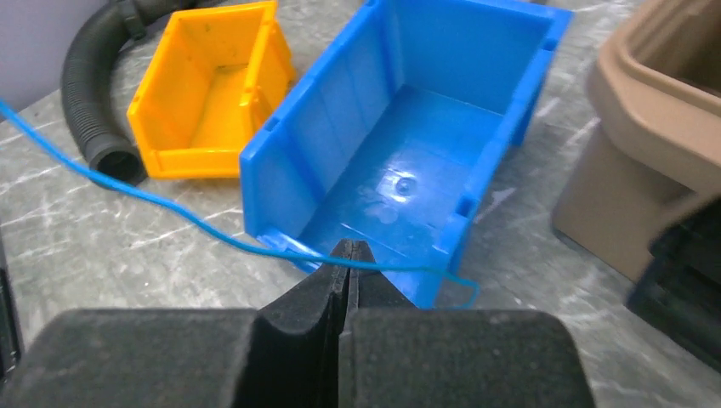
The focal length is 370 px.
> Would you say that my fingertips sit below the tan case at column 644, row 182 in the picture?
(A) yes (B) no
A
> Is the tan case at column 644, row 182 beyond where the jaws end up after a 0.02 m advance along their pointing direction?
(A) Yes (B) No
A
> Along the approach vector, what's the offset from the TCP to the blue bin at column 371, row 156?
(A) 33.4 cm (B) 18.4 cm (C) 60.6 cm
B
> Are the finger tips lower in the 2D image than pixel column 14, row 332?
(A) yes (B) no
B
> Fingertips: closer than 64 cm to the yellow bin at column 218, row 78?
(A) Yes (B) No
A
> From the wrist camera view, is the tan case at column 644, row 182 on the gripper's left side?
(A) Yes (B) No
B
